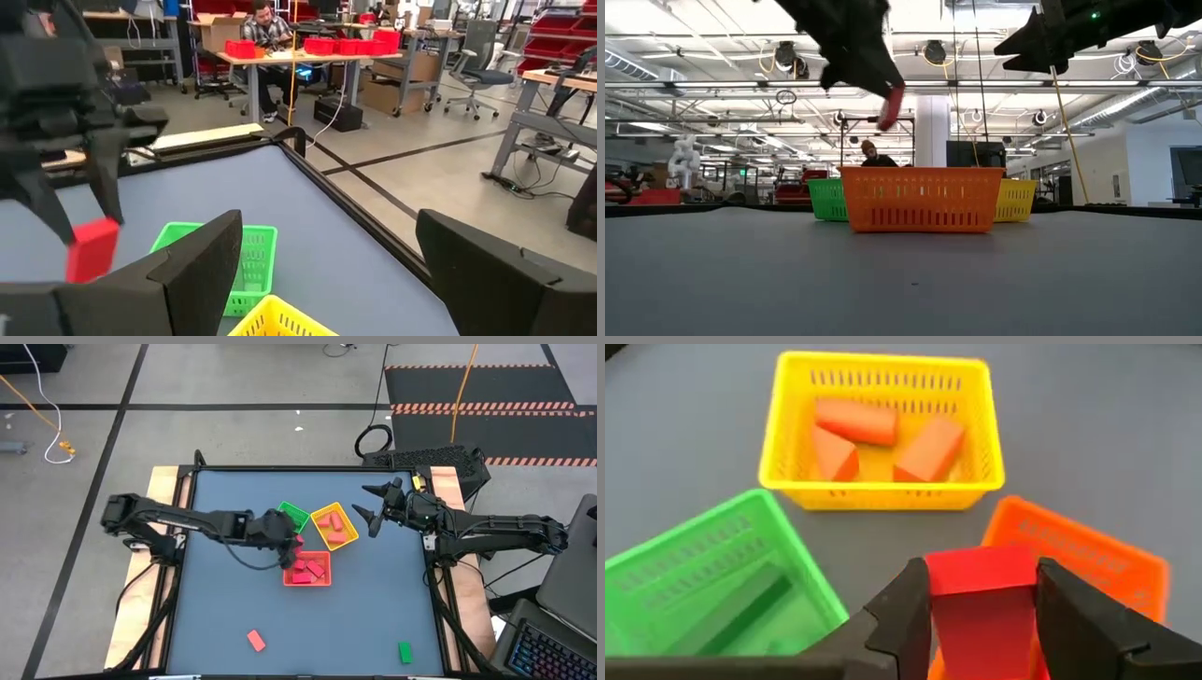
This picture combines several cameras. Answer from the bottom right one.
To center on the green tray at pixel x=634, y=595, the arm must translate left.
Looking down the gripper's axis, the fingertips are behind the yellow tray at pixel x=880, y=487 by 5.8 in.
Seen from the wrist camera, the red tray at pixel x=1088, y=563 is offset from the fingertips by 3.4 in right.
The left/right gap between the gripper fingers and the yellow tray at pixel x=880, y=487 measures 2.2 in left.
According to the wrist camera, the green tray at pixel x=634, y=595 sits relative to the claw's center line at 2.4 in down.
